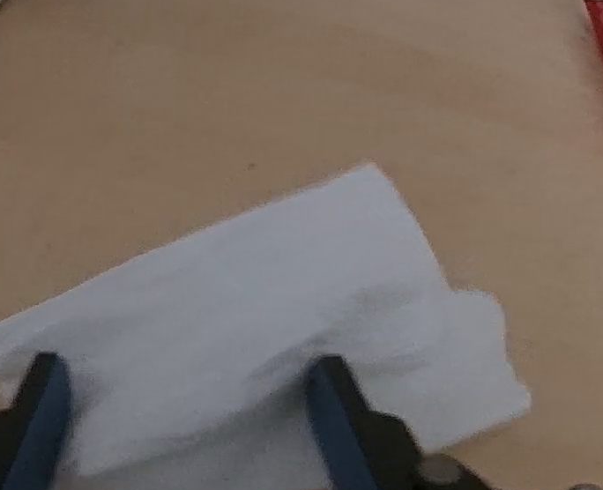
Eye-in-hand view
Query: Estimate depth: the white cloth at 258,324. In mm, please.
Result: 119 millimetres
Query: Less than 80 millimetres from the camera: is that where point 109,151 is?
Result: No
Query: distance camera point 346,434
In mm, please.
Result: 93 millimetres
